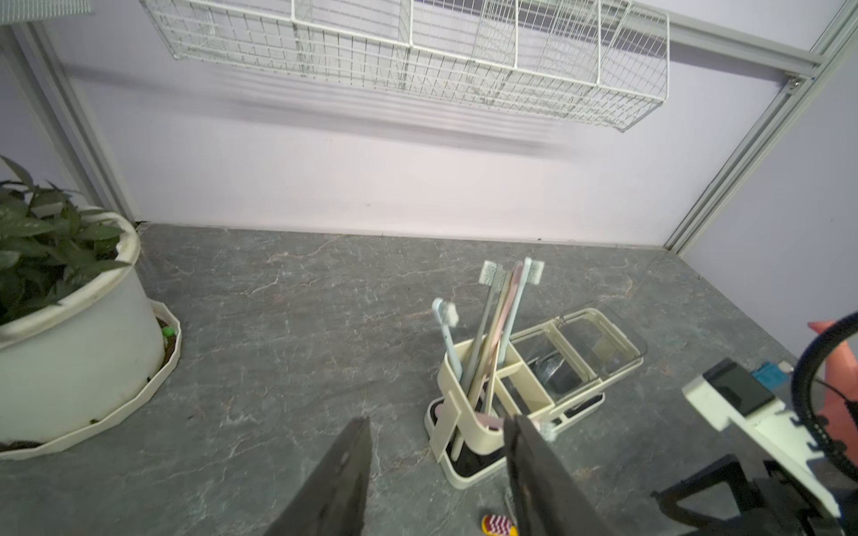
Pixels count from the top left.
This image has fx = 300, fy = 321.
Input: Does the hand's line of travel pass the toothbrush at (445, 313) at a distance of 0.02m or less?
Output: no
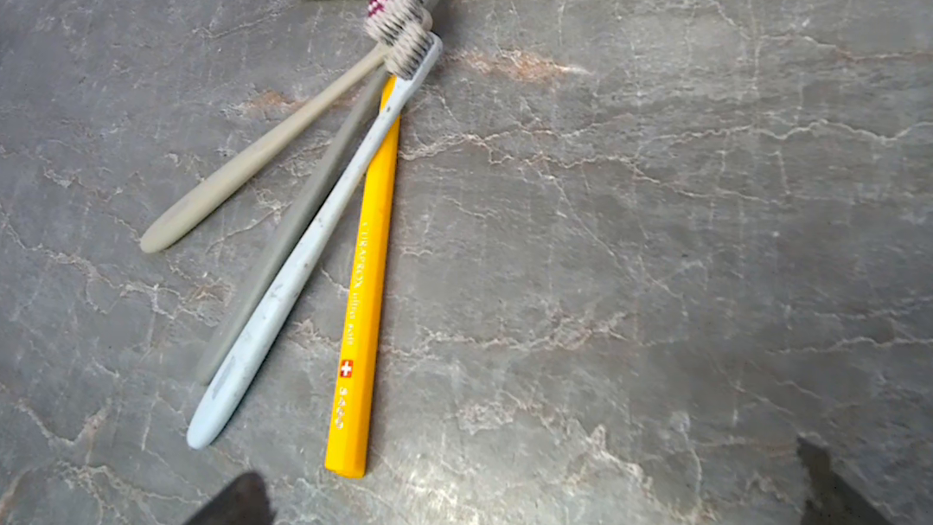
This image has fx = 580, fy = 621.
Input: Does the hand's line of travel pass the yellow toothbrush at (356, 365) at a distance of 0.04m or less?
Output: no
